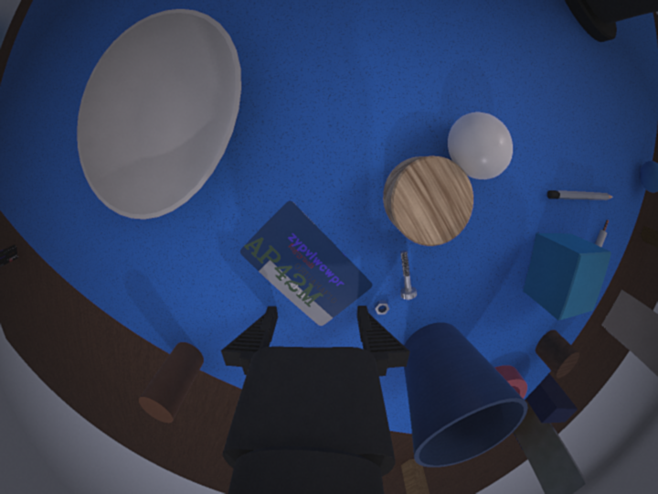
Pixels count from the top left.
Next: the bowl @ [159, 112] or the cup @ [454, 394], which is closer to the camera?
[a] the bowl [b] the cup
[b] the cup
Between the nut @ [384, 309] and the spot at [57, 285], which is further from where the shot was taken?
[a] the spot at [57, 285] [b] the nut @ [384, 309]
[a] the spot at [57, 285]
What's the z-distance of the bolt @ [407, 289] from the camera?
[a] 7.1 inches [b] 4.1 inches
[a] 7.1 inches
